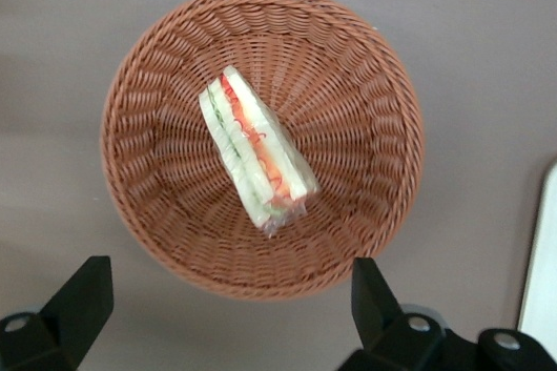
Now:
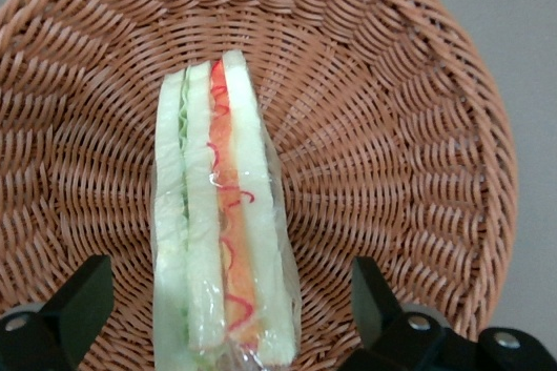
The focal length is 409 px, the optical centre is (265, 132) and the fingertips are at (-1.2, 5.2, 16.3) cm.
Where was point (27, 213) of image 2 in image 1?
[153, 179]
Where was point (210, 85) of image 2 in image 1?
[224, 90]
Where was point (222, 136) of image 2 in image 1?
[239, 112]
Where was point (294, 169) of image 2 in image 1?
[289, 114]
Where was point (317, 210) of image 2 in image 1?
[312, 131]
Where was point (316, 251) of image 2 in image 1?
[322, 154]
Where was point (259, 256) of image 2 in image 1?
[275, 157]
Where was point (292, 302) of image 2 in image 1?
[302, 172]
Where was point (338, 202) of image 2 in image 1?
[321, 121]
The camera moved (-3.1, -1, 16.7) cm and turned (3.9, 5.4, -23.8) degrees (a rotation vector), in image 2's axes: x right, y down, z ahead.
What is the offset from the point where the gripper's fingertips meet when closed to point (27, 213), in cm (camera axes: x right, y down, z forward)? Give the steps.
Match in image 1: (153, 179)
Lens distortion: small
With the camera's turn undone = (153, 179) rotated by (-3.9, -5.4, 23.8) degrees = (95, 149)
Shift in x = 95 − 27 = 68 px
Pixels from centre = 95 − 265 = -170 px
Depth = (focal length × move right − pixels from centre × move ahead) / shift = (409 × (-3.1) − (-170) × 16.7) / 68 = (-1267.9 − (-2839)) / 68 = 1571.1 / 68 = 23.1 cm
Right of the camera ≈ -13.6 cm
Down from the camera ≈ 4.6 cm
From the fingertips = (right, down, depth) − fingertips = (-13.6, 4.6, 23.1) − (-1.2, 5.2, 16.3) = (-12.4, -0.6, 6.8) cm
Between the fingers? no
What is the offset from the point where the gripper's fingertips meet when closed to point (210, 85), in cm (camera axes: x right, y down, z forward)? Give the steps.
Match in image 1: (224, 90)
Lens distortion: small, but the shift is too small to rely on once the turn is undone
Depth ≈ 20.0 cm
Right of the camera = (x − centre x) × depth / focal length = (210 − 265) × 20.0 / 409 = -2.7 cm
Down from the camera = (y − centre y) × depth / focal length = (85 − 132) × 20.0 / 409 = -2.3 cm
From the fingertips = (right, down, depth) − fingertips = (-2.7, -2.3, 20.0) − (-1.2, 5.2, 16.3) = (-1.5, -7.5, 3.7) cm
Between the fingers? no
